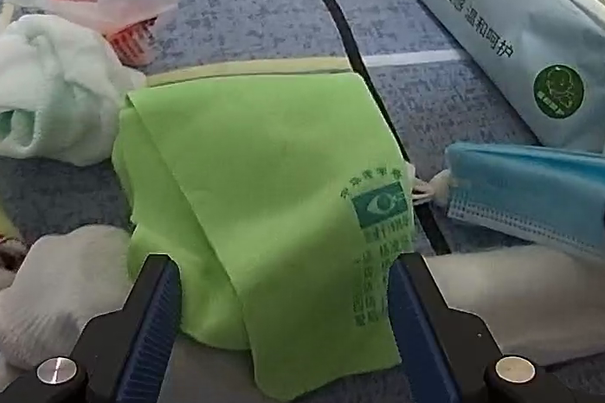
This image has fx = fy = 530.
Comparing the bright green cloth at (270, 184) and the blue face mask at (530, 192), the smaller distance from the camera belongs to the bright green cloth.
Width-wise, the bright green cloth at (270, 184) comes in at 7.5 centimeters.
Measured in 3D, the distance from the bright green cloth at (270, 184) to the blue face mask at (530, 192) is 9.0 centimeters.
